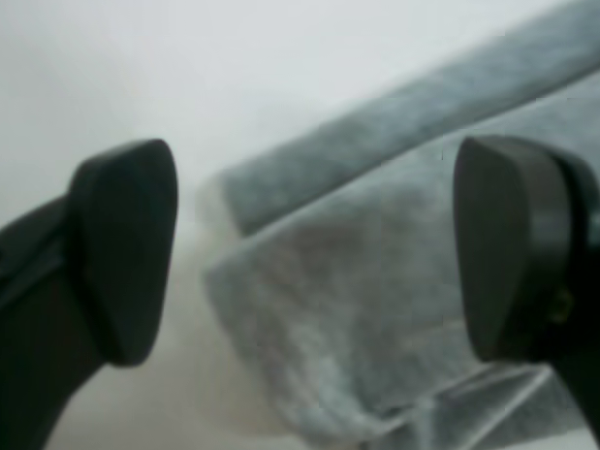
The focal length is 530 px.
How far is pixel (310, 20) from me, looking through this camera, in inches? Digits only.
7.3

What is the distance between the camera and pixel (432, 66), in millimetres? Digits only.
169

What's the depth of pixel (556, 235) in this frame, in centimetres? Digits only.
7.1

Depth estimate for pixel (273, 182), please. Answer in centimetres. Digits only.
19.6

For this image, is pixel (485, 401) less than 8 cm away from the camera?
no

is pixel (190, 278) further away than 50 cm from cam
no

